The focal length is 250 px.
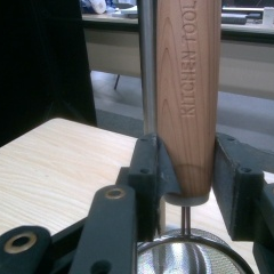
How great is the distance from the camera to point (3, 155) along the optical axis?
23.56 inches

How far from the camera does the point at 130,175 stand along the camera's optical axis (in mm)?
76

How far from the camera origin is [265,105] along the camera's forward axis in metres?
1.998

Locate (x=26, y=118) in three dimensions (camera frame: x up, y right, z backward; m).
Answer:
(0.100, -0.578, -1.377)

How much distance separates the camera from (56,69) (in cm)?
141.3

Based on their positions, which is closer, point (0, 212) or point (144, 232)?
point (144, 232)

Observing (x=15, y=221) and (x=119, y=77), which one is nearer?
(x=15, y=221)

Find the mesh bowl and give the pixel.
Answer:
[189, 253]

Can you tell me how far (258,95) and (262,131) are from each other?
14.99 inches

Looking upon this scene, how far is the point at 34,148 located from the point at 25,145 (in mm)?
30

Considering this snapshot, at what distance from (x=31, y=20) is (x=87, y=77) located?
15.20 inches

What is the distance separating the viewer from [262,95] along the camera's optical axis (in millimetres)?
1401

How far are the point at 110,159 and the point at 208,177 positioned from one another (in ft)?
1.528

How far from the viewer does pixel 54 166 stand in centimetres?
55.2

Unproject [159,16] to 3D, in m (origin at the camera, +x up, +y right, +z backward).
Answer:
(0.045, 0.009, -0.092)

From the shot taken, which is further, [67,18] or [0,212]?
[67,18]

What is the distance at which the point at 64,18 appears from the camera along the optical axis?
1.281 meters

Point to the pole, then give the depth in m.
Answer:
[148,63], 0.201 m

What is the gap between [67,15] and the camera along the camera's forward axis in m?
1.319
